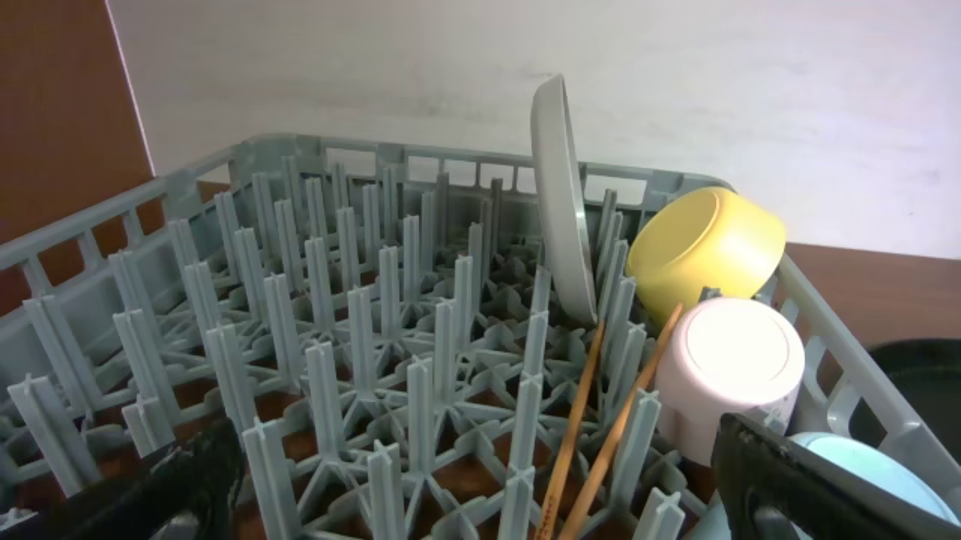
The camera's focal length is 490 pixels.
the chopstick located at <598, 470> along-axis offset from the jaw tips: 10.3 centimeters
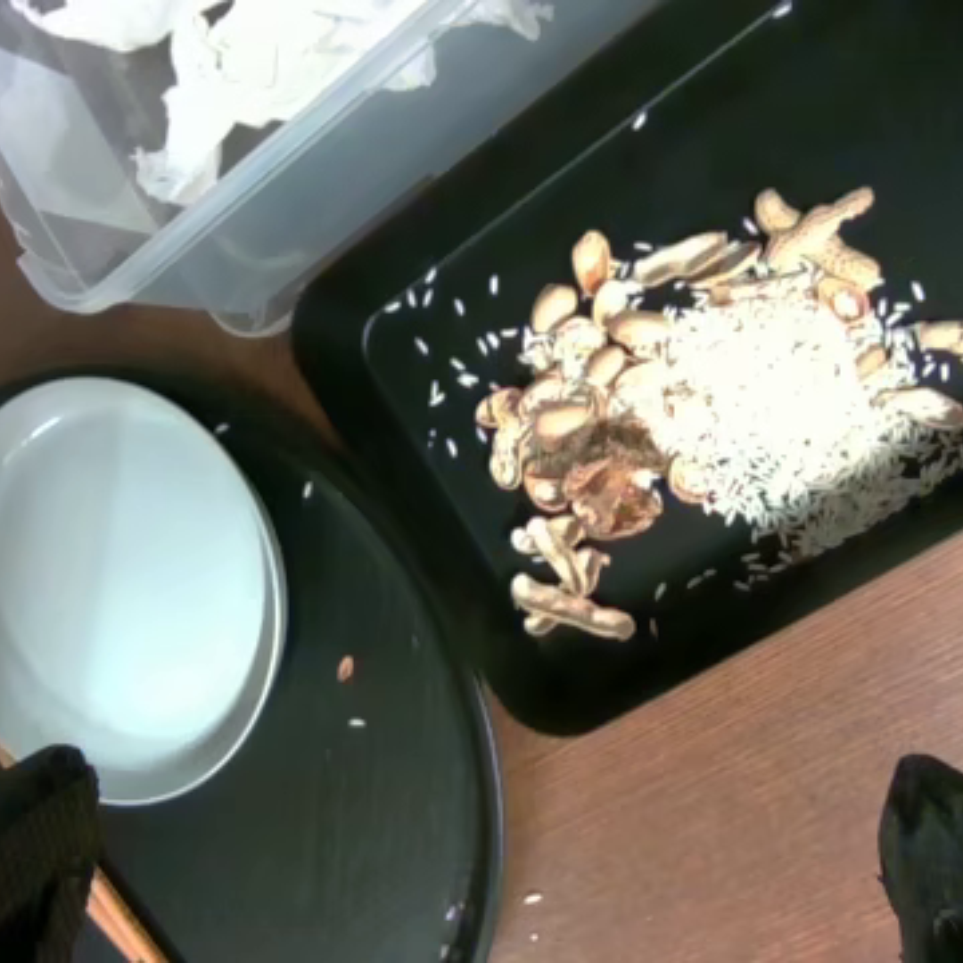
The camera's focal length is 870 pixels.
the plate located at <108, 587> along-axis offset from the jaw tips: 26.8 centimeters
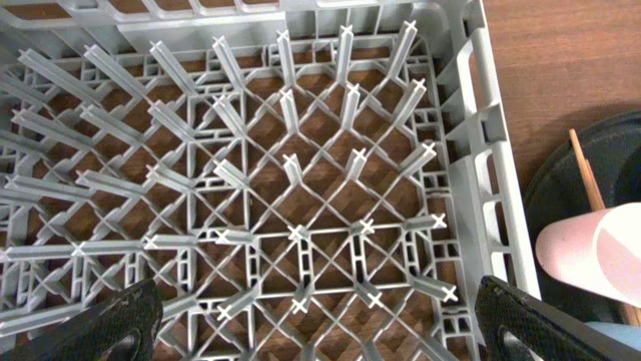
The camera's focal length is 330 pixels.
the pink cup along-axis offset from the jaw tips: 12.7 centimeters
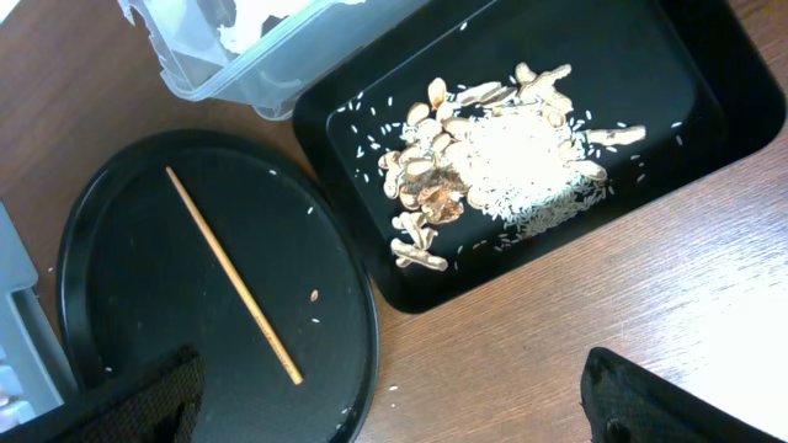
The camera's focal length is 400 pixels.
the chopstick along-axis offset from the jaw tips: 26.8 centimeters
